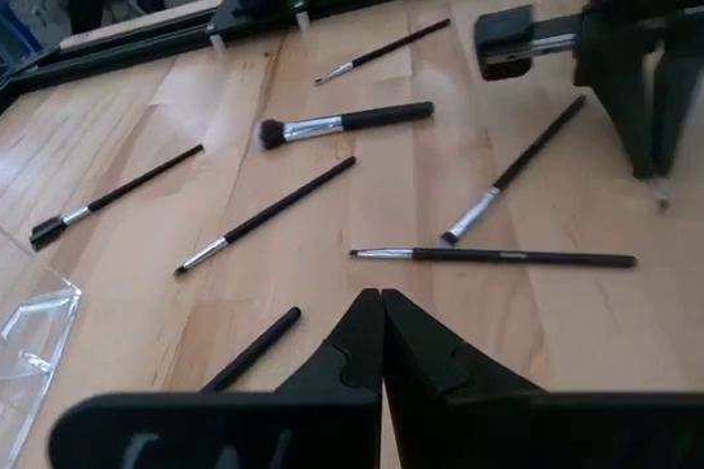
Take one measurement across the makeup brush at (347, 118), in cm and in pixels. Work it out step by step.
Physical size ≈ 13.6 cm
Endpoints: (254, 137), (431, 101)
Apparent size = √((431 − 254)² + (137 − 101)²) = 181 px
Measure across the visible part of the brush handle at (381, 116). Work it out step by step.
Physical size ≈ 6.8 cm
Endpoints: (341, 123), (433, 109)
Apparent size = √((433 − 341)² + (123 − 109)²) = 93 px
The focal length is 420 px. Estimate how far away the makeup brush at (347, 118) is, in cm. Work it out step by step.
Distance from the camera = focal length × physical size / apparent size = 420 × 13.6 / 181 = 31.6 cm
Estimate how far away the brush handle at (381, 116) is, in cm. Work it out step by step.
Distance from the camera = focal length × physical size / apparent size = 420 × 6.8 / 93 = 30.7 cm
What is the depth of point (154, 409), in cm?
3.4
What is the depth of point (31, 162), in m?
0.425
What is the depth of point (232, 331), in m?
0.229
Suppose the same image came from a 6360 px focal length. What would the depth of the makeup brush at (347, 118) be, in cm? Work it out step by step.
Distance from the camera = focal length × physical size / apparent size = 6360 × 13.6 / 181 = 477.9 cm
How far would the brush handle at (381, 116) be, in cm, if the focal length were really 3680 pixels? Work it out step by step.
Distance from the camera = focal length × physical size / apparent size = 3680 × 6.8 / 93 = 269.1 cm
